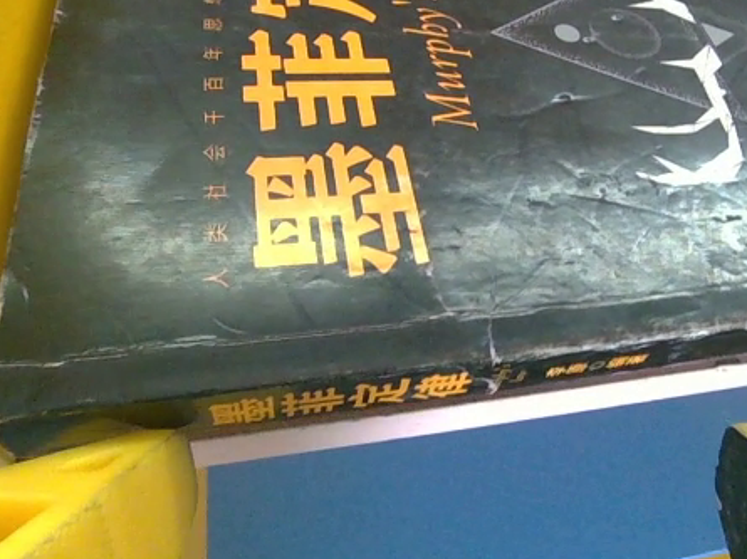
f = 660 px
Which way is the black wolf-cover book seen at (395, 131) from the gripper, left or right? Compared with the jaws, the black wolf-cover book seen at (395, 131) is off to the left.
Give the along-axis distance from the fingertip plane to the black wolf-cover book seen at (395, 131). The along-axis distance from the fingertips to the black wolf-cover book seen at (395, 131) works out to 0.042 meters.
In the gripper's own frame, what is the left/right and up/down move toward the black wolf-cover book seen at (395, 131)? The alignment correction needed for the black wolf-cover book seen at (395, 131) in the end effector's frame is 0.010 meters left and 0.035 meters up.
